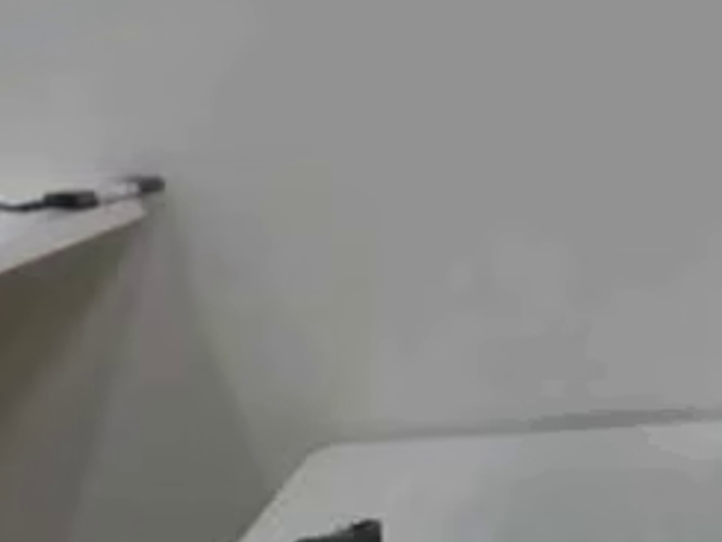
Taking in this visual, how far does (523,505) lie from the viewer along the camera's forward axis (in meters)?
0.61

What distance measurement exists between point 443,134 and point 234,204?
17.1cm

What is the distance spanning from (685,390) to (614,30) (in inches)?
10.34

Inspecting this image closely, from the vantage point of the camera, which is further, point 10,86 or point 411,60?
point 10,86

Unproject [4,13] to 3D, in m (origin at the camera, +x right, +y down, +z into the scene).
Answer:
(-0.258, -0.190, 0.778)

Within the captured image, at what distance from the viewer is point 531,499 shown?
614 mm

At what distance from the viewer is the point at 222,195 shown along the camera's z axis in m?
0.76

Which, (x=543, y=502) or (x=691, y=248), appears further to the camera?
(x=691, y=248)

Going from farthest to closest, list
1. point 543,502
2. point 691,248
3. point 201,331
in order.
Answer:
point 201,331, point 691,248, point 543,502

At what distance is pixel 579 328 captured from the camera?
69.9 cm

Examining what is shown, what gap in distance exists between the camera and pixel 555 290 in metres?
0.70

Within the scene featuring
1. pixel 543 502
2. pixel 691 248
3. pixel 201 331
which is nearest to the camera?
pixel 543 502

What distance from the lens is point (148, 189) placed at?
0.77 meters

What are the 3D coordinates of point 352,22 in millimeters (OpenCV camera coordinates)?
(-3, -174, 697)

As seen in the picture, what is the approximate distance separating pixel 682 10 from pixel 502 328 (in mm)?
259

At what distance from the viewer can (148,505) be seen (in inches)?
33.19

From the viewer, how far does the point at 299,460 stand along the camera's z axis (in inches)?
31.19

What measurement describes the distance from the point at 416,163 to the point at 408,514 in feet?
0.81

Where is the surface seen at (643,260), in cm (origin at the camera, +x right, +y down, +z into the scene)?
(20.3, -0.8, 67.2)

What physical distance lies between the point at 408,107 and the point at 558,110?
10.8 centimetres

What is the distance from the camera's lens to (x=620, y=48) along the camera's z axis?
0.64 m

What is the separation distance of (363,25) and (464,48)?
0.240ft
